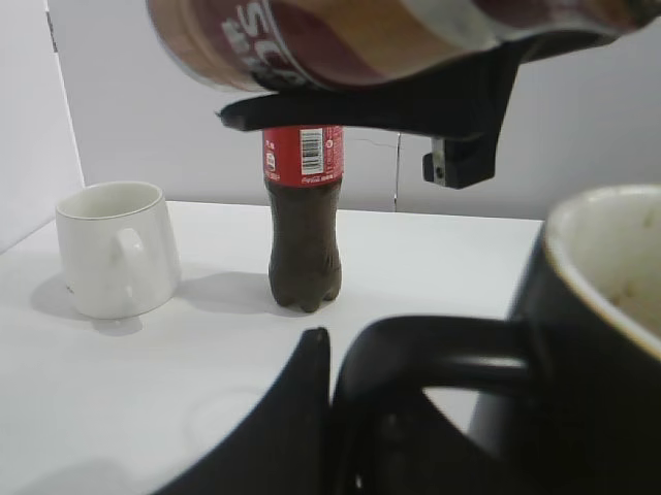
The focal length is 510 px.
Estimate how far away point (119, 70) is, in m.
0.59
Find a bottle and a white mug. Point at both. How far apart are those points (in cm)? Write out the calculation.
Bottle: pixel (304, 157), depth ≈ 36.1 cm
White mug: pixel (118, 248), depth ≈ 37.9 cm
Gap in the image plane ≈ 15.3 cm
Depth gap = 37.9 − 36.1 = 1.8 cm
Distance = √(gap in the image plane² + depth gap²) = √(15.3² + 1.8²) = 15.4 cm
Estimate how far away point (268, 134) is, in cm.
36.6
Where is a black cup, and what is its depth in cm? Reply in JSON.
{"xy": [565, 371], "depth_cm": 6.8}
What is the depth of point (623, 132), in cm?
57.5
